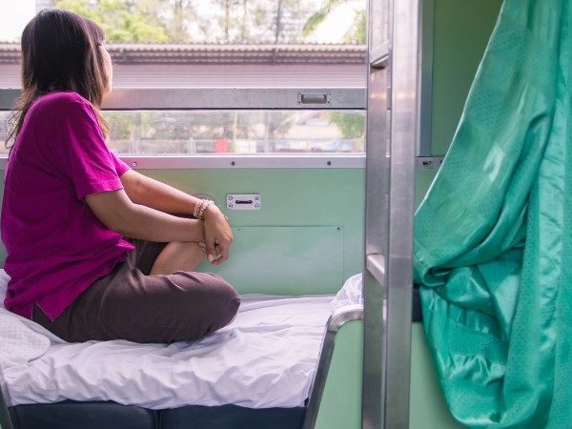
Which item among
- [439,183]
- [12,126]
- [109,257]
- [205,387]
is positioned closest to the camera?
[439,183]

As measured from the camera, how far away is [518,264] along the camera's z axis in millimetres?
1558

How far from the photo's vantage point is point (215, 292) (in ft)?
6.92

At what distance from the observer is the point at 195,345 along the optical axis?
7.01 feet

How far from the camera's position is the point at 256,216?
9.64ft

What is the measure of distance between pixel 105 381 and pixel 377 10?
119cm

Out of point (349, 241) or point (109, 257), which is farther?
point (349, 241)

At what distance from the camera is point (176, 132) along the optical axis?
9.89 ft

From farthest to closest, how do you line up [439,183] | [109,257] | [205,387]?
[109,257], [205,387], [439,183]

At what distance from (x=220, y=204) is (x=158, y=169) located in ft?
0.99

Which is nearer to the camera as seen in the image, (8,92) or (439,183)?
(439,183)

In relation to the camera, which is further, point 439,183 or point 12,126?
point 12,126

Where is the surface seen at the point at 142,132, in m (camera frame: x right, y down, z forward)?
(-0.63, -0.36, 3.01)

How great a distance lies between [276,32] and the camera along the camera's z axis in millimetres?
3024

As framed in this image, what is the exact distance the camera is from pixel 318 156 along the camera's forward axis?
2.95 meters

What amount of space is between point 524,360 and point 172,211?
153 centimetres

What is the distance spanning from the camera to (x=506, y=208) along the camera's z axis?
1.48 meters

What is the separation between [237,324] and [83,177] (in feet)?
2.42

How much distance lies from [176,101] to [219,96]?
0.19m

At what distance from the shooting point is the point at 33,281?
7.05 feet

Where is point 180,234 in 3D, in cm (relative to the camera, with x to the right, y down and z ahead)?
(-36, 7, 237)

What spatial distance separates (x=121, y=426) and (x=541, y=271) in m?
1.14

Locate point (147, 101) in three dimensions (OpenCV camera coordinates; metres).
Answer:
(-0.61, -0.49, 2.99)
